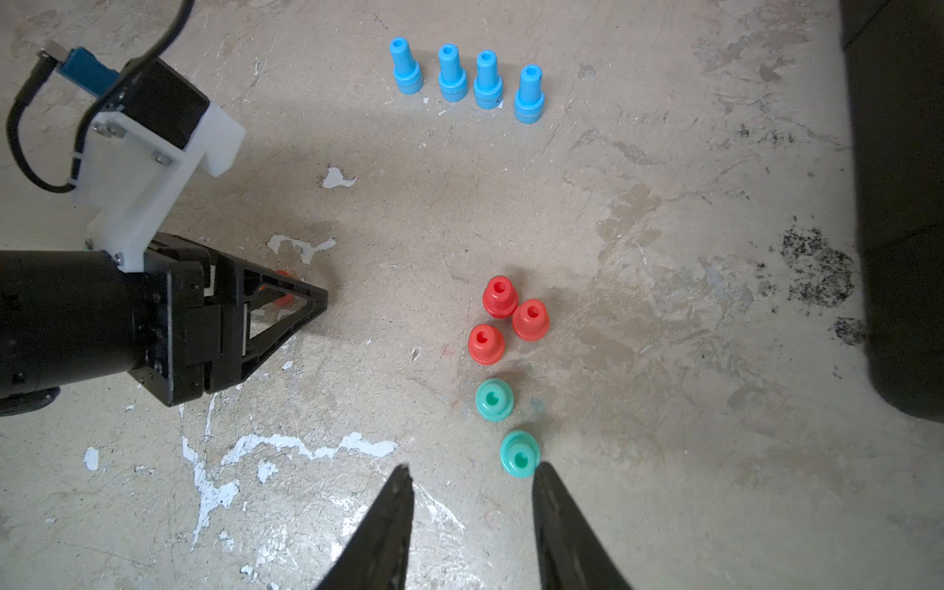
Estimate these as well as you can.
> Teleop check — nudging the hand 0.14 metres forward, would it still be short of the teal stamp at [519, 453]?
nope
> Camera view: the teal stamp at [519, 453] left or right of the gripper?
right
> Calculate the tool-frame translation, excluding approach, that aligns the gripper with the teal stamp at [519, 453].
0.028 metres right / 0.078 metres down
